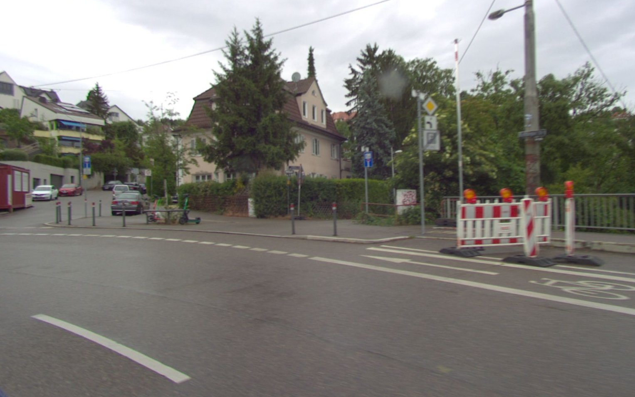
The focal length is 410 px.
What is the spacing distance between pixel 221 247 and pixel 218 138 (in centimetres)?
1848

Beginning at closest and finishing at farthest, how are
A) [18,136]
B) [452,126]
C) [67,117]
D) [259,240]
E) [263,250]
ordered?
[263,250]
[259,240]
[452,126]
[18,136]
[67,117]

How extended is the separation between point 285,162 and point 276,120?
3.38 m

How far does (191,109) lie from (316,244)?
2886cm

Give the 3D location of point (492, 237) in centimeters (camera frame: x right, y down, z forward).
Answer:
(373, 80, 883)

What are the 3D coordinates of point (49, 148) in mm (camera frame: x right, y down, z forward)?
(-40679, -7409, 63034)

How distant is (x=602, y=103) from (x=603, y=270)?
1148 inches

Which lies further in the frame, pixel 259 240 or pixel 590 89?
pixel 590 89

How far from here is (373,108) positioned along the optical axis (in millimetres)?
38450

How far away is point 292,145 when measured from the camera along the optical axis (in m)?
29.3

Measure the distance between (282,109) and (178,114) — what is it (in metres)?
11.6

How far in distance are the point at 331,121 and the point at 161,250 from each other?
34208mm

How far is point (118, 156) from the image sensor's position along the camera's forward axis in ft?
229

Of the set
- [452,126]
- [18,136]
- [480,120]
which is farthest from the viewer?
[18,136]

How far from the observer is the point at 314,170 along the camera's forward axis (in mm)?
37109

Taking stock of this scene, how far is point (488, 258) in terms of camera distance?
28.4 ft

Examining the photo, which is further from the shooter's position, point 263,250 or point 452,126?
point 452,126

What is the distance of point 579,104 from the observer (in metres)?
29.7

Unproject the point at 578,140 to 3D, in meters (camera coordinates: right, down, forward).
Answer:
(15.88, -3.43, 25.05)

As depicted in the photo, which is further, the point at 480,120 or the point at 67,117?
the point at 67,117

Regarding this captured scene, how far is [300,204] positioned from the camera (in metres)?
23.5

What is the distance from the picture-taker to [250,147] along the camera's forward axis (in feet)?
87.1

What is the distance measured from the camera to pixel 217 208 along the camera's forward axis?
26107 mm
